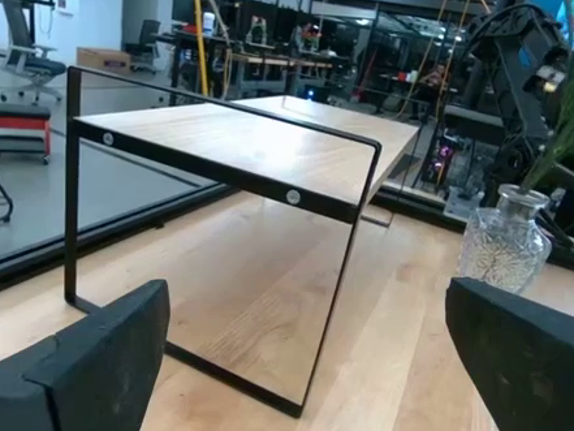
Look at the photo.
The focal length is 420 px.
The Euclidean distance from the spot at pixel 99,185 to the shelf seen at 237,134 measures 2.12 meters.
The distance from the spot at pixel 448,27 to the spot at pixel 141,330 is 4.31 meters.
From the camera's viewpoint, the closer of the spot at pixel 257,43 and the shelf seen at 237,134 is the shelf seen at 237,134.
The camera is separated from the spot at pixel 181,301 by 0.35 meters.
